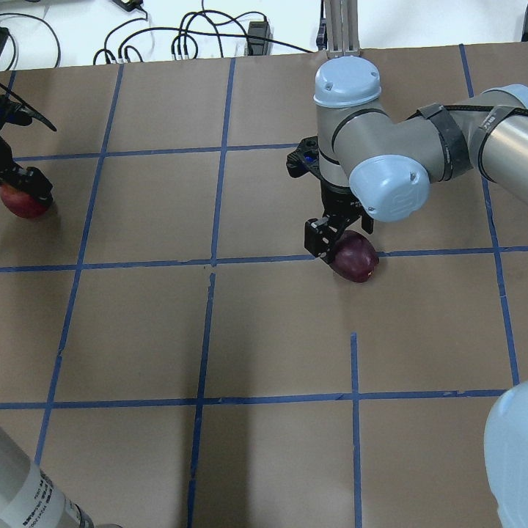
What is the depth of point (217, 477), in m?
0.747
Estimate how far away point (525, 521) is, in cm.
26.0
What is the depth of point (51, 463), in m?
0.770
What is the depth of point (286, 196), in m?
0.941
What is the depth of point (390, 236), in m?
0.896
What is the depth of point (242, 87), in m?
1.048
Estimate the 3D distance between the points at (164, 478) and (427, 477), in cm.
38.3
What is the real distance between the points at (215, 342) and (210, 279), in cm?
11.0
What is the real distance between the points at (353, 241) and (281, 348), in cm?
20.8
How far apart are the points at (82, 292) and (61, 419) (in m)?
0.211
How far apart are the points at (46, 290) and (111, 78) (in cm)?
48.3
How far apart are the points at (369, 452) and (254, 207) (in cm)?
47.0
